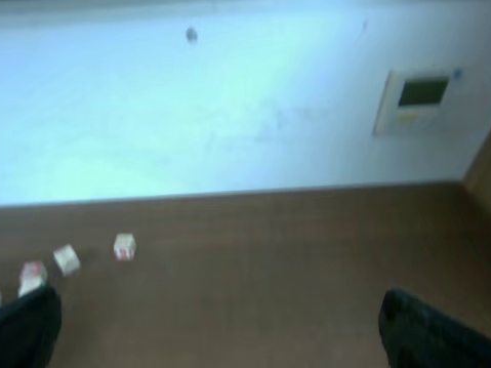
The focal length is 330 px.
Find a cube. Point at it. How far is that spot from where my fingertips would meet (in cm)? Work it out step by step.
Where the fingertips would meet: at (217, 304), depth ≈ 9.5 cm
Cube: at (124, 243), depth ≈ 59.4 cm
Forward = object depth - fingertip depth = 59.4 - 9.5 = 49.9 cm
Right of the fingertips ≈ -16.8 cm
Down from the fingertips ≈ 7.4 cm
Straight-line distance = sqrt(forward^2 + right^2 + down^2) = sqrt(49.9^2 + (-16.8)^2 + 7.4^2) = 53.2 cm
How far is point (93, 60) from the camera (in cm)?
54.7
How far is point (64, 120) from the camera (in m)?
0.612
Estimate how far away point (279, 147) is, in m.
0.673
